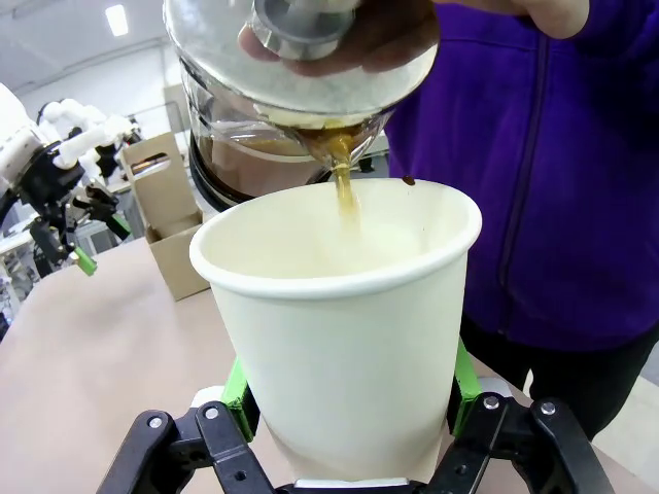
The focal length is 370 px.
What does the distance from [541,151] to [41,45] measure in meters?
5.203

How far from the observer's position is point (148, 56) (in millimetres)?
4951

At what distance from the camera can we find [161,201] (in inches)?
20.78

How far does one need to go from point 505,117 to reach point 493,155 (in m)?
0.032

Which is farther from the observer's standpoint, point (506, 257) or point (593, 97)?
point (506, 257)

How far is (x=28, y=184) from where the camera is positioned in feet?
1.178

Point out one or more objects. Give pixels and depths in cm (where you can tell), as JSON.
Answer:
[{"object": "cup", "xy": [340, 329], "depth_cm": 7.3}, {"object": "dark brown drink", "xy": [346, 190]}]

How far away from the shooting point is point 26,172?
35.3 centimetres

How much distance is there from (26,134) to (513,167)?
1.673 ft

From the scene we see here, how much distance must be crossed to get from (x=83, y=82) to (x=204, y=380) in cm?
636.5

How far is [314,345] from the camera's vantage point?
0.248ft

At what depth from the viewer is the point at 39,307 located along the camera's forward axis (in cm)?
57.1

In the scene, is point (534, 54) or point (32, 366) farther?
point (32, 366)

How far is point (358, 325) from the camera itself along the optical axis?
2.87 inches

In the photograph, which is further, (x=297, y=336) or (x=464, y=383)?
(x=464, y=383)

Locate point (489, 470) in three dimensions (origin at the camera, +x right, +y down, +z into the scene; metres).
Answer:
(0.105, 0.142, 0.202)

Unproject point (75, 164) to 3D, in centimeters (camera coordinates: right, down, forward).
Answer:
(-32.7, -11.7, 39.5)

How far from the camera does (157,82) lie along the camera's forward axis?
5.173 meters
